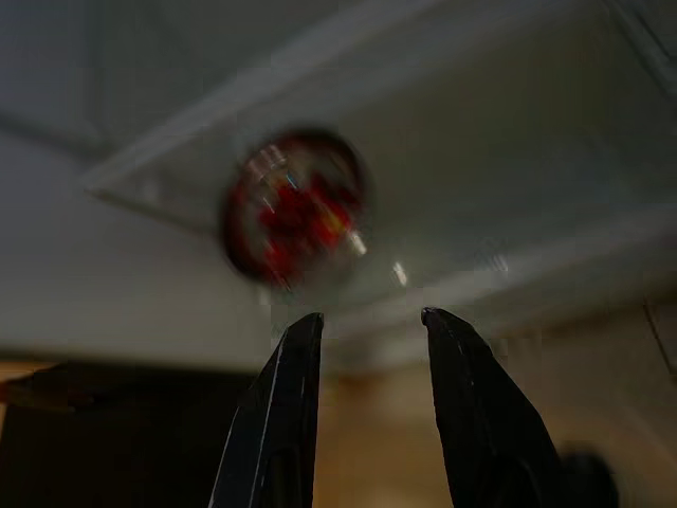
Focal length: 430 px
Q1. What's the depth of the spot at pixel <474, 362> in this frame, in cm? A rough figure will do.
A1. 8

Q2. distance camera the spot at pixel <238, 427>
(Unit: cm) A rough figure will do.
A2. 7

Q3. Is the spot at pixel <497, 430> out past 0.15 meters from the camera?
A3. no

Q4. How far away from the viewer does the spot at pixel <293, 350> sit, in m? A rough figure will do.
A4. 0.09

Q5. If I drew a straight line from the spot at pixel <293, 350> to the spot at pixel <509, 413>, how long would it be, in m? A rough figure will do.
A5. 0.04

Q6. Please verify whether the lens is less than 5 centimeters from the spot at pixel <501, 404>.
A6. no

